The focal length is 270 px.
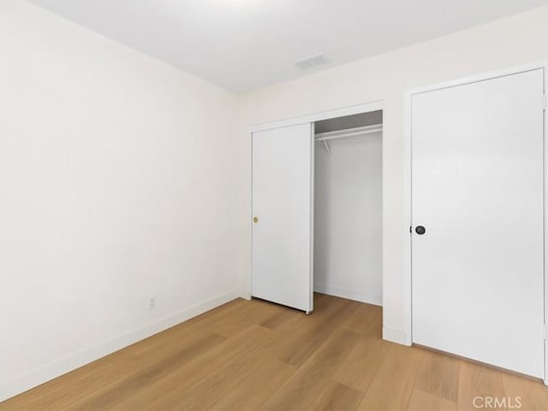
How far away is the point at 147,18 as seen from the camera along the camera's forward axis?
1968mm

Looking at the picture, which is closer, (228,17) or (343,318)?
(228,17)

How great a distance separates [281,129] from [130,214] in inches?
70.9

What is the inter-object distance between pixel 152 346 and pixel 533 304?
9.45ft

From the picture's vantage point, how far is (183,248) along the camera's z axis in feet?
9.16

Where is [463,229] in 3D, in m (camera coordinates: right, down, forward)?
(1.45, 0.18, 2.12)

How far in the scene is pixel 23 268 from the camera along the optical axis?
5.81ft

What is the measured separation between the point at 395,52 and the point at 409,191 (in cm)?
121

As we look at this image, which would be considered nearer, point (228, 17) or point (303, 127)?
point (228, 17)

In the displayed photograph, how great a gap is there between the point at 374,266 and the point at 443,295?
1.12 meters

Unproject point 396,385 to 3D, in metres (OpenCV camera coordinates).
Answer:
(0.81, 1.20, 1.84)

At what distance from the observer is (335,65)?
2.67 metres

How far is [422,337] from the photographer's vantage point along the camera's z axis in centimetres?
228

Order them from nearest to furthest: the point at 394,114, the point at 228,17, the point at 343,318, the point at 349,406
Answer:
the point at 349,406, the point at 228,17, the point at 394,114, the point at 343,318

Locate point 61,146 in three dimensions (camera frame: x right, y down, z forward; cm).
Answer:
(-152, -42, 194)

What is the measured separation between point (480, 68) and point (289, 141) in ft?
5.66

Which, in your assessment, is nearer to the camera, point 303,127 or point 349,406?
point 349,406

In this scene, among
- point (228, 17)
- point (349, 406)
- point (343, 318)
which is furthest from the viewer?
point (343, 318)

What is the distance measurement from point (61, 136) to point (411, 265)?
2.88 metres

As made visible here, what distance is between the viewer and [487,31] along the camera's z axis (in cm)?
202

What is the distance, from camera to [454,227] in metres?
2.15

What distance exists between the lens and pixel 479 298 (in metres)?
2.07

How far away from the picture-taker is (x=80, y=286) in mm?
2036
